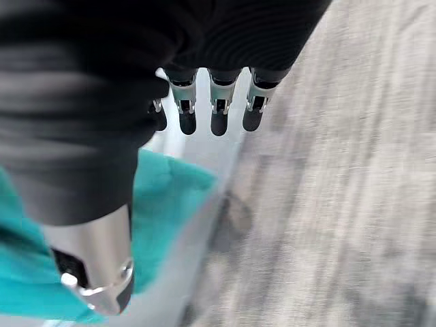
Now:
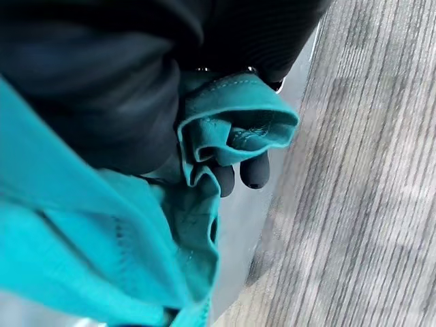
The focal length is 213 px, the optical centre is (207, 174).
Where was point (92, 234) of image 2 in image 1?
[36, 303]
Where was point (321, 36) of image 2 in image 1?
hidden
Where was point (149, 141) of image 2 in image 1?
on the gripper
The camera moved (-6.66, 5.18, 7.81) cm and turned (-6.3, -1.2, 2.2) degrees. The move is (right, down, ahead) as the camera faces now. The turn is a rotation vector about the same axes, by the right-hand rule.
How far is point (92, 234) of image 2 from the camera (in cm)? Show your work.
Same point in image 1: (36, 303)
Lens distortion: small
Corrected for the turn = (36, 303) rotated by (6.3, 1.2, -2.2) degrees = (57, 277)
Shift in y = 277 - 234 = 43 px
Pixels from centre = 277 - 174 = 103 px
Depth = (focal length · move down - pixels from centre · move ahead) / shift = (213 · 5.18 - 103 · 7.81) / 43 = (1103.34 - 804.43) / 43 = 298.91 / 43 = 7.0 cm
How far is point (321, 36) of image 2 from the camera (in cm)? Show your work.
Same point in image 1: hidden, so can't triangulate
Depth by eye ≈ 31.9 cm
